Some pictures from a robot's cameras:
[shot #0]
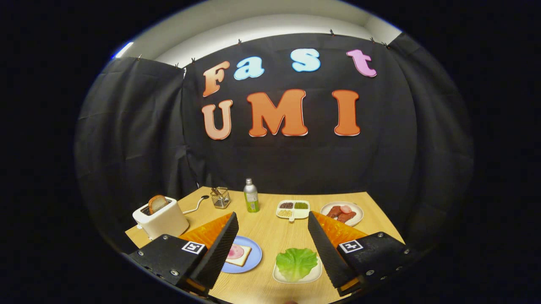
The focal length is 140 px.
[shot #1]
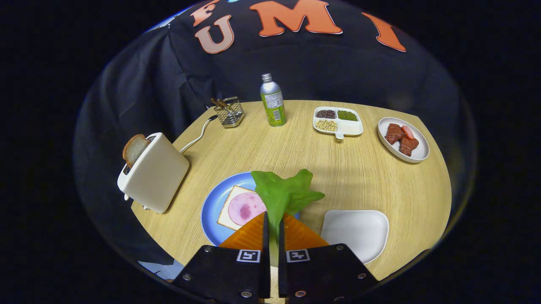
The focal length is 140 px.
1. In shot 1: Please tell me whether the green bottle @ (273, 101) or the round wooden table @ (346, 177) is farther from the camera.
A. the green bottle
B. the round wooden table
A
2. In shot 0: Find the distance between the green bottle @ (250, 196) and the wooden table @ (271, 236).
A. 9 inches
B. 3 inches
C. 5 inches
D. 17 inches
A
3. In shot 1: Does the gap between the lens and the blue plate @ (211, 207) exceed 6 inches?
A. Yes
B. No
A
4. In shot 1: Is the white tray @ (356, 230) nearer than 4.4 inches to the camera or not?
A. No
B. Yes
A
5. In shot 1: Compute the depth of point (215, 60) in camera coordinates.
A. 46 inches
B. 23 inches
B
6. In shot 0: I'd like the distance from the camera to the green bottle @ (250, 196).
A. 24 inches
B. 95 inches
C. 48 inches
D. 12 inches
A
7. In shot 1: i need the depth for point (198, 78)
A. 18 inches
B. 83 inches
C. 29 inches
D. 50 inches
C
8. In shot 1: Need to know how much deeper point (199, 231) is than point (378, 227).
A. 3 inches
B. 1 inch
A
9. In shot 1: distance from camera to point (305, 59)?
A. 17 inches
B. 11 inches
A
